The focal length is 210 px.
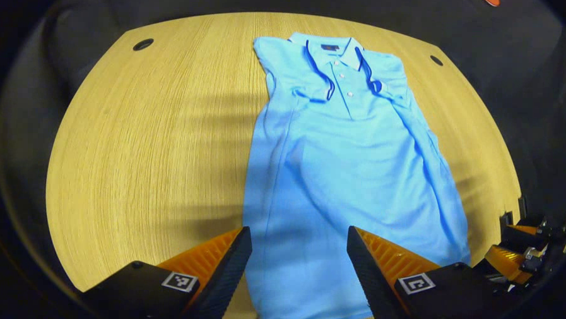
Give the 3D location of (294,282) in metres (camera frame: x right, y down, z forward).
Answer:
(0.009, 0.156, 0.187)

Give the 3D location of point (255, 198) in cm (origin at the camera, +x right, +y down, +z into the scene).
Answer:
(-3.1, 5.1, 22.6)

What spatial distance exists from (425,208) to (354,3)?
599 millimetres

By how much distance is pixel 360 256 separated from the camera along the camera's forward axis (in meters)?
0.113

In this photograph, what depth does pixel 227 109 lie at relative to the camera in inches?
10.89

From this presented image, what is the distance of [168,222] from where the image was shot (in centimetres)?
20.4

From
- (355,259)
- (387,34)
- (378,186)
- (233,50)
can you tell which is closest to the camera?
(355,259)

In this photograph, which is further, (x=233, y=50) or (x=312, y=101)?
(x=233, y=50)

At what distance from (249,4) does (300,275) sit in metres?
0.662

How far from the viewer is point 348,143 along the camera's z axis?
26.8 centimetres

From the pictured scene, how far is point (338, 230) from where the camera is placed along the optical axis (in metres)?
0.215

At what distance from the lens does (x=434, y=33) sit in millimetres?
427

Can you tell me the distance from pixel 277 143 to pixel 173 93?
0.661 feet

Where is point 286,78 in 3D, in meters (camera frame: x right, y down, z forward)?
(0.004, -0.150, 0.304)

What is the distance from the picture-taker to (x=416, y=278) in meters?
0.064

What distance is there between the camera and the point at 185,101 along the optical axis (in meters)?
0.276

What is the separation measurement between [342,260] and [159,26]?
735 mm

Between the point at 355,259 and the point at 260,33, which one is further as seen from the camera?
the point at 260,33

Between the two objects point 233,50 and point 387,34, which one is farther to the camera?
point 387,34

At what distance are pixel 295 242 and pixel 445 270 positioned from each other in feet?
0.542

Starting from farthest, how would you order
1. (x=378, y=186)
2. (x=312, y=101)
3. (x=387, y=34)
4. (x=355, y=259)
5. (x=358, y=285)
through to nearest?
1. (x=387, y=34)
2. (x=312, y=101)
3. (x=378, y=186)
4. (x=358, y=285)
5. (x=355, y=259)

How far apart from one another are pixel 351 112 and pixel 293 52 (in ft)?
0.587

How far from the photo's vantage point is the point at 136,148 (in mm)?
235
